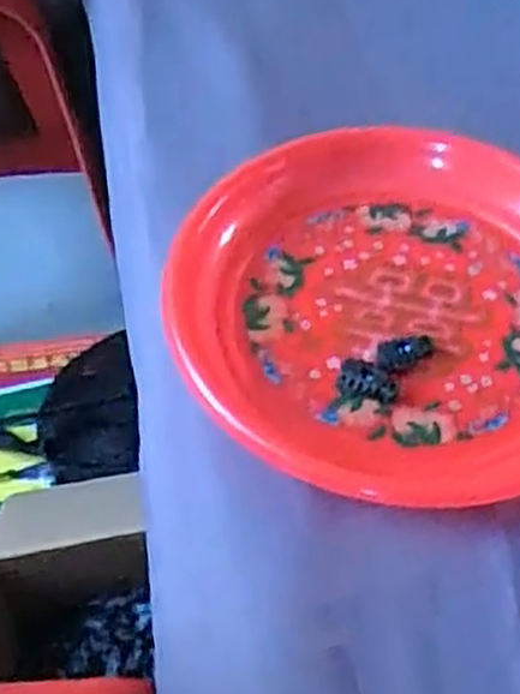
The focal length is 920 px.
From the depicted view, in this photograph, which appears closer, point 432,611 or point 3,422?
point 432,611

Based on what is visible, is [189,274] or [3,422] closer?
[189,274]

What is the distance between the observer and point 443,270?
0.475 metres

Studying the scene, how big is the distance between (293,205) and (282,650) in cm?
23.5

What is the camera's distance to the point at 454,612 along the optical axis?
0.359 metres

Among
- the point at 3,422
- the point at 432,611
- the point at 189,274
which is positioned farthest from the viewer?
the point at 3,422

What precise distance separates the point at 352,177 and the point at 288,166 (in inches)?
1.36

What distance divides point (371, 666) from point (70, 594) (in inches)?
20.74

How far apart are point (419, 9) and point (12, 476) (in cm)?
57.8

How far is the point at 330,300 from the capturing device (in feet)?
1.510

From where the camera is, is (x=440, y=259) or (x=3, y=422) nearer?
(x=440, y=259)

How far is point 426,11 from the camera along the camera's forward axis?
67.5cm

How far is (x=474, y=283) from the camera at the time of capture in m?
0.469

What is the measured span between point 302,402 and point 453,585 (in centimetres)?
11.2

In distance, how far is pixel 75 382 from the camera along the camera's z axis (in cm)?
98.8

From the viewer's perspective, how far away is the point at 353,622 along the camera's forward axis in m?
0.365

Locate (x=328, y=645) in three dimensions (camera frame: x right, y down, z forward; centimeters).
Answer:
(2.8, 12.0, 36.3)

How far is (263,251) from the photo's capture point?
47.8 cm

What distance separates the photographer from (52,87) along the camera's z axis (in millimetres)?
861

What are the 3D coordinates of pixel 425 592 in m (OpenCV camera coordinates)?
(0.067, 0.100, 0.364)

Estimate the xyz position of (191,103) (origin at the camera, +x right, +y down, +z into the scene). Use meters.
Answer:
(-0.042, -0.156, 0.620)

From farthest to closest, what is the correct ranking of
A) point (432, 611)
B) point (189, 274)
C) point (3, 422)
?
point (3, 422) → point (189, 274) → point (432, 611)

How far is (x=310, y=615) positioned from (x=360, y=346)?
135 millimetres
